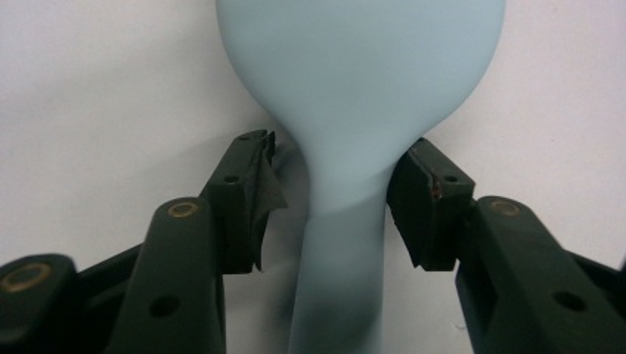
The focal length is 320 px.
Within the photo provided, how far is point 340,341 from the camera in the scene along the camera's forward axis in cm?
8.1

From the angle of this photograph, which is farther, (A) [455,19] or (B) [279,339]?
(B) [279,339]

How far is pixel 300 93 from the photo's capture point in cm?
7.7

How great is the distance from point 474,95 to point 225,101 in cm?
8.7

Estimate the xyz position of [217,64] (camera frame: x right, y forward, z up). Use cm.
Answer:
(-3.2, 10.9, 3.9)

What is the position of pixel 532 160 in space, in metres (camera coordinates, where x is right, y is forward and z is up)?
(0.078, 0.114, 0.006)

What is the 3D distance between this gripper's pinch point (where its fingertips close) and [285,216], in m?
0.023

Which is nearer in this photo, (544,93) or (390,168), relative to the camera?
(390,168)

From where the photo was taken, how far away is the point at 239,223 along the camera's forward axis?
0.071m

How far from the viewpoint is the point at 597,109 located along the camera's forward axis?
0.378 ft

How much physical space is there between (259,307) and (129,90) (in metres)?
0.085

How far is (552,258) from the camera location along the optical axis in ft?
0.179

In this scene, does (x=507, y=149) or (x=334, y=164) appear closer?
(x=334, y=164)

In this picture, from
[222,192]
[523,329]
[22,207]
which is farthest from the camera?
[22,207]

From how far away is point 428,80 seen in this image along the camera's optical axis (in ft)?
0.248

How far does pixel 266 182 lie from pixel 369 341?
0.165 feet

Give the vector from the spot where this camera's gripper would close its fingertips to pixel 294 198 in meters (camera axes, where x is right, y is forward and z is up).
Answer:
(-0.011, 0.001, -0.012)

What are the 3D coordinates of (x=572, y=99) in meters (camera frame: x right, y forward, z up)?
(0.094, 0.115, 0.028)

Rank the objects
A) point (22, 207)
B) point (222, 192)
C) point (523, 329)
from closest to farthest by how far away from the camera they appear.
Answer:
point (523, 329), point (222, 192), point (22, 207)

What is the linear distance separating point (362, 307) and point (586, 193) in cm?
9.6

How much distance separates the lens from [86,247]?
0.105m

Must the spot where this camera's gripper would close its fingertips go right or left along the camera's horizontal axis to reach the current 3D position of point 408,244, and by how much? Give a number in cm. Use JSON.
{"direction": "right", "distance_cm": 2.0}

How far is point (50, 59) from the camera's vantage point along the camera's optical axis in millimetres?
106

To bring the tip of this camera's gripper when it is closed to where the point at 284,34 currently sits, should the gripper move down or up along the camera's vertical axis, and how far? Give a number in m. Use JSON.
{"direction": "up", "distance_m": 0.028}

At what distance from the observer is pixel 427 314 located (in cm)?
11.1

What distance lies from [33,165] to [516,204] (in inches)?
5.58
